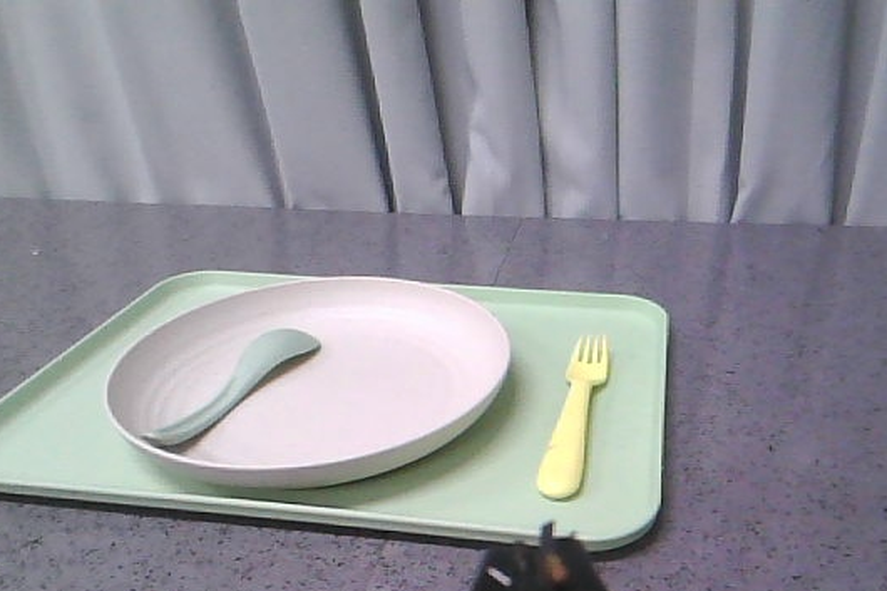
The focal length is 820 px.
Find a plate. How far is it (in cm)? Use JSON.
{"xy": [409, 369], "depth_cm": 52.1}
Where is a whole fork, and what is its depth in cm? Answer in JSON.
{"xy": [561, 472], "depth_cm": 41.5}
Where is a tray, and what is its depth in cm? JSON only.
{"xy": [59, 447], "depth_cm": 45.5}
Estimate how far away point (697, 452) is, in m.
0.446
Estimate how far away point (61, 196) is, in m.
0.854
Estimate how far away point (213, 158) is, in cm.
80.7
